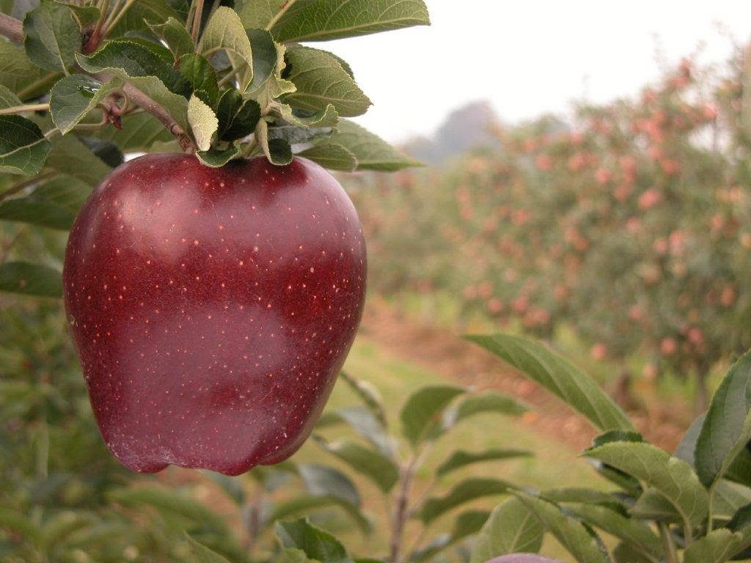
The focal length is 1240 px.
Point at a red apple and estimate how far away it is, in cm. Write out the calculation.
Position in the image: (212, 307)
Edges: (160, 469), (257, 158)
Apparent size = √((257 − 160)² + (469 − 158)²) = 326 px
Physical size ≈ 9.0 cm
Depth = focal length × physical size ÷ apparent size = 1240 × 9.0 ÷ 326 = 34.2 cm
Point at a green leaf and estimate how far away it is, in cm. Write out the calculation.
Position in the image: (557, 377)
Edges: (466, 336), (633, 429)
Apparent size = √((633 − 466)² + (429 − 336)²) = 191 px
Physical size ≈ 5.6 cm
Depth = focal length × physical size ÷ apparent size = 1240 × 5.6 ÷ 191 = 36.4 cm
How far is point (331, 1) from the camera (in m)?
0.344
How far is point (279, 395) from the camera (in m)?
0.345
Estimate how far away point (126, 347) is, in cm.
34.4
